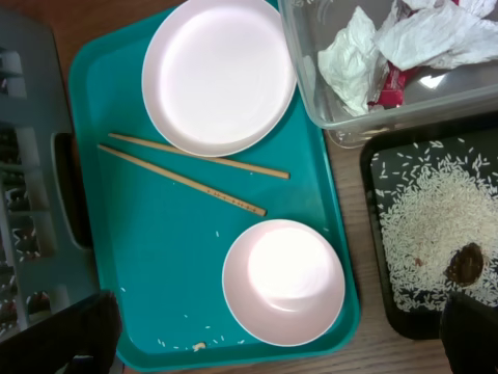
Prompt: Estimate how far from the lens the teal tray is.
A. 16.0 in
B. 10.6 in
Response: A.

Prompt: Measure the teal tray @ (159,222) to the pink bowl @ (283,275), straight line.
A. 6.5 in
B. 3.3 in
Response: A.

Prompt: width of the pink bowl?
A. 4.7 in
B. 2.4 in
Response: A.

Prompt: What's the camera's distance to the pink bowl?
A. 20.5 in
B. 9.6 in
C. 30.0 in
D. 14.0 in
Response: D.

